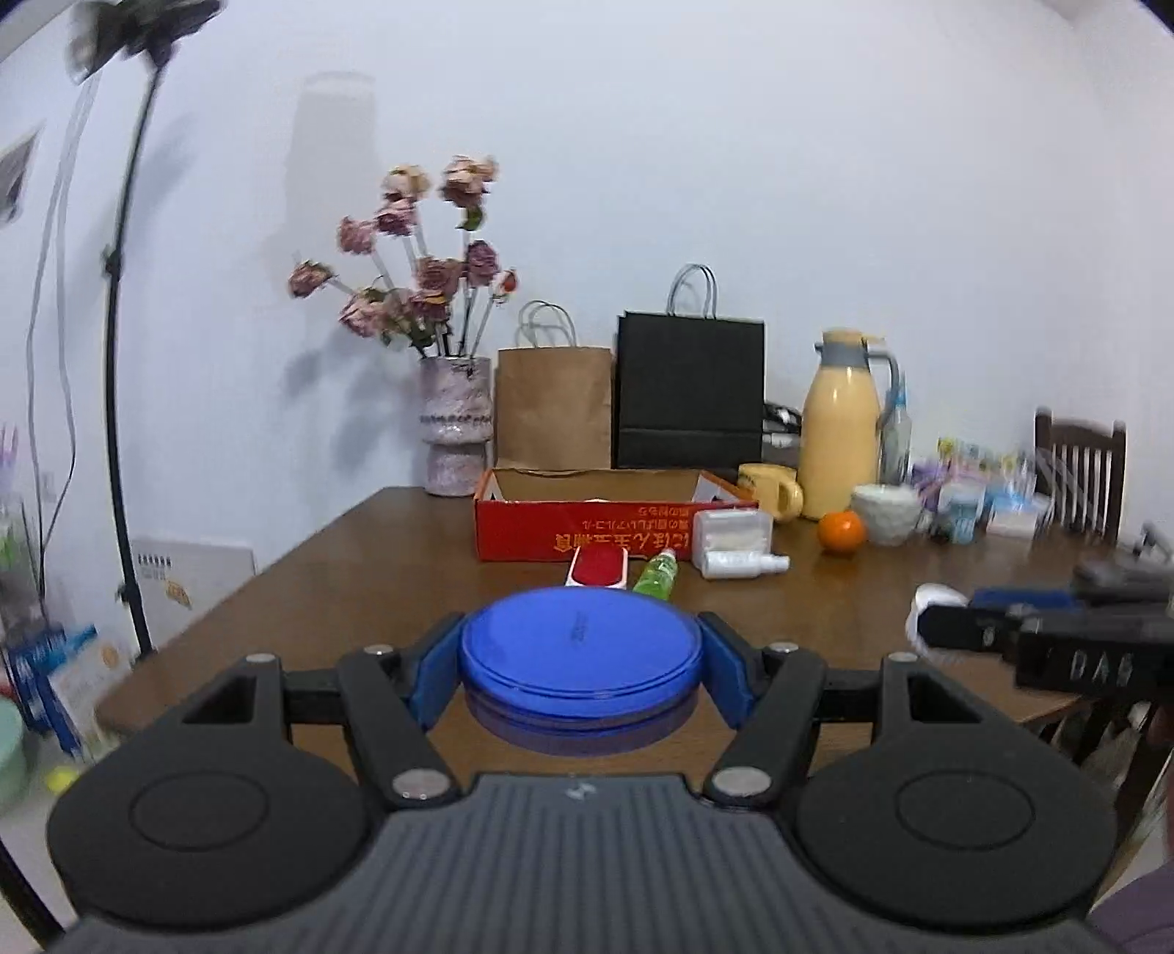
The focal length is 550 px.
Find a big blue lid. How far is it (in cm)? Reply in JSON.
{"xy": [569, 650], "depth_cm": 12.6}
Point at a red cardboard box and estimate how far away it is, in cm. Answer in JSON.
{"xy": [536, 518], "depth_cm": 59.4}
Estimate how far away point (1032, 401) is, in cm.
102.3
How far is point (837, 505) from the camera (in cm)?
81.1
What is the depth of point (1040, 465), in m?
0.88
